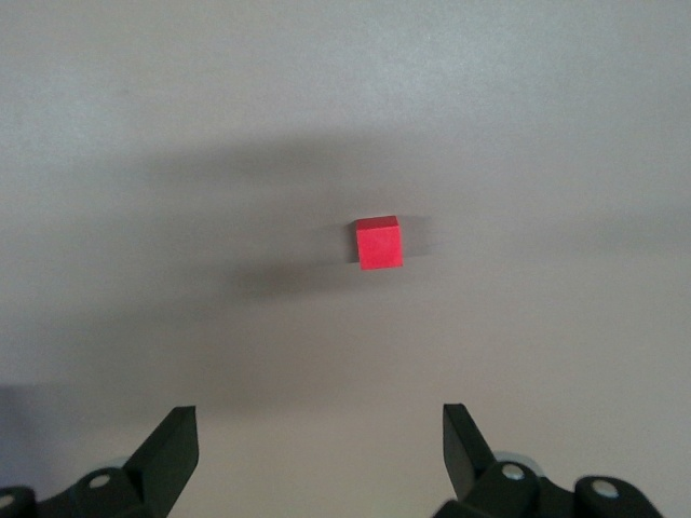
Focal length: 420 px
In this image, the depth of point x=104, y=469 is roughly 0.109 metres.
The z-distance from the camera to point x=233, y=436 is 0.450 metres.
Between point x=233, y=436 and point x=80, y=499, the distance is 0.382 metres.
